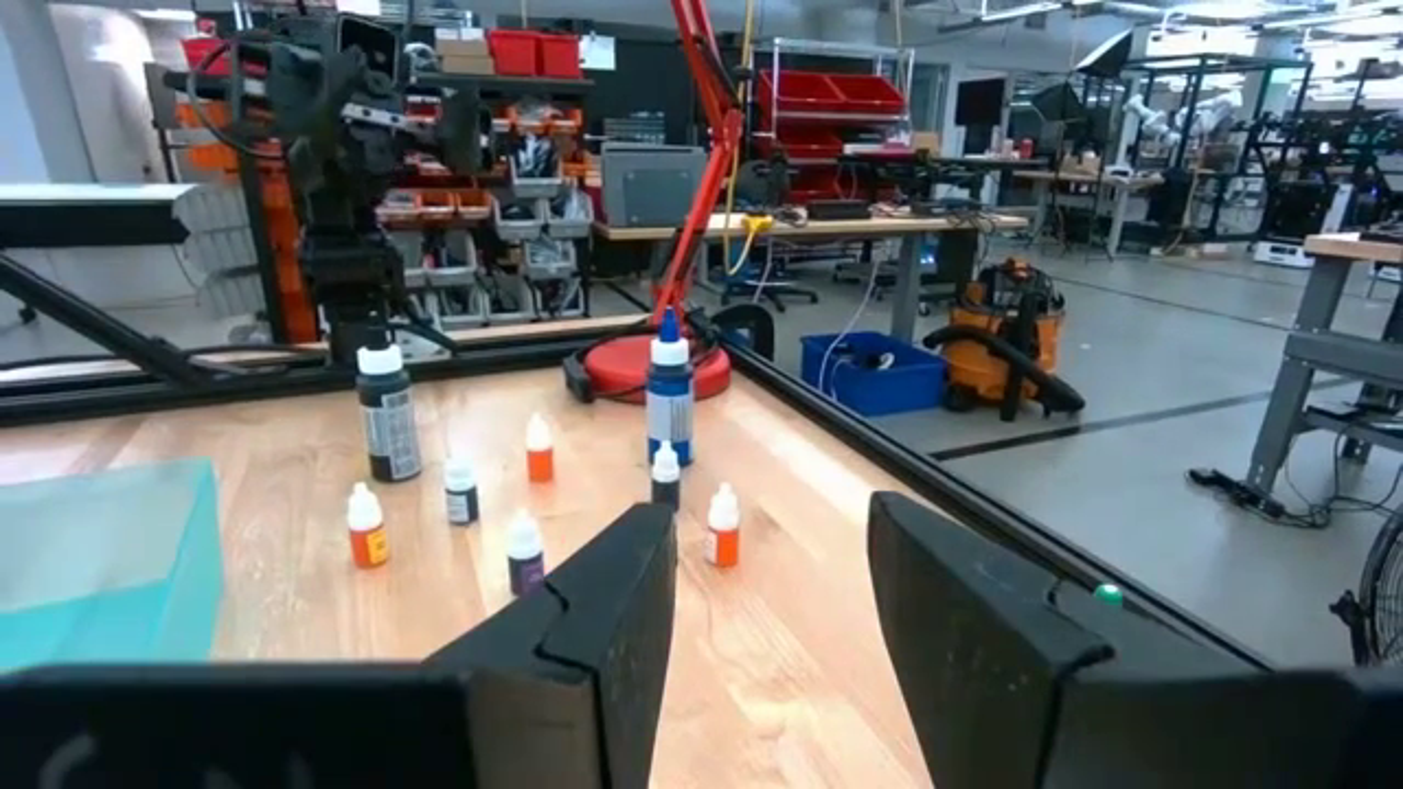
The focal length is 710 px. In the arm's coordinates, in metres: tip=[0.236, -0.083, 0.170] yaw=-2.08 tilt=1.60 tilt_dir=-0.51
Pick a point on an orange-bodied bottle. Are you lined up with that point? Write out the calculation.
Orange-bodied bottle: pixel (538, 430)
Going straight down, the gripper lands: below the picture
Error right in the picture ≈ -0.129 m
Error up in the picture ≈ 0.376 m
Picture right, in the arm's axes = (cos(yaw), sin(yaw)) = (cos(-2.08), sin(-2.08)) = (-0.487, -0.873)
Picture up, in the arm's axes = (-sin(yaw), cos(yaw)) = (0.873, -0.487)
Move = error right * picture right + error up * picture up = -0.129 * (-0.487, -0.873) + 0.376 * (0.873, -0.487) = (0.391, -0.070) m
New position = tip + move = (0.236, -0.083) + (0.391, -0.070) = (0.627, -0.153) m
Length of the move = sqrt(0.391^2 + (-0.070)^2) = 0.397 m
Lined up (within 0.02 m)? 0.397 >= 0.02, so no
